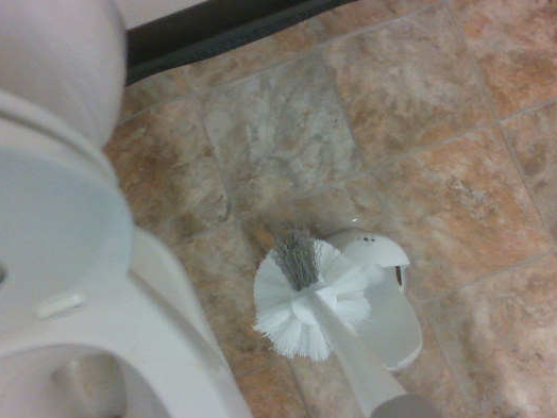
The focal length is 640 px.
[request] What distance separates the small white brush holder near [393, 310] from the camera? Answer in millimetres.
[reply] ~812 mm
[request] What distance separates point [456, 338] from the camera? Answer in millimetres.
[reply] ~887 mm
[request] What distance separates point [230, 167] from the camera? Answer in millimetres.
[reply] ~928 mm
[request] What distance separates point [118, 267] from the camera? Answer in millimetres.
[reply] ~461 mm
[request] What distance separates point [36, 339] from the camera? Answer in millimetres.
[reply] ~524 mm
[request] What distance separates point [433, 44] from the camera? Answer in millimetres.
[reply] ~952 mm
